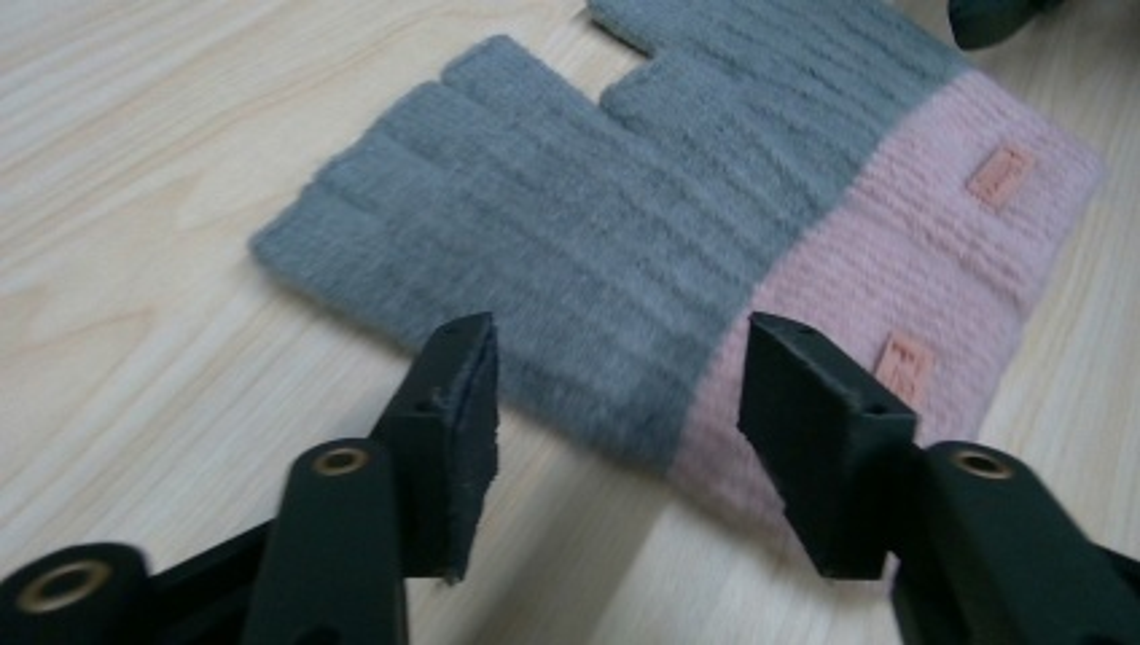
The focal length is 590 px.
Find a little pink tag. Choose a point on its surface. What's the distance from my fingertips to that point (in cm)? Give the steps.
Where the fingertips would meet: at (620, 361), depth ~ 11.4 cm
Little pink tag: at (904, 369), depth ~ 12.9 cm
Ahead = object depth - fingertip depth = 12.9 - 11.4 = 1.5 cm
Right of the fingertips ~ 6.5 cm
Down from the fingertips ~ 0.3 cm
Total distance = sqrt(ahead**2 + right**2 + down**2) = sqrt(1.5**2 + 6.5**2 + 0.3**2) = 6.7 cm
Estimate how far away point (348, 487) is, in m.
0.06
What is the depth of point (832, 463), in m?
0.07
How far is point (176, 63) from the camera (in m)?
0.16
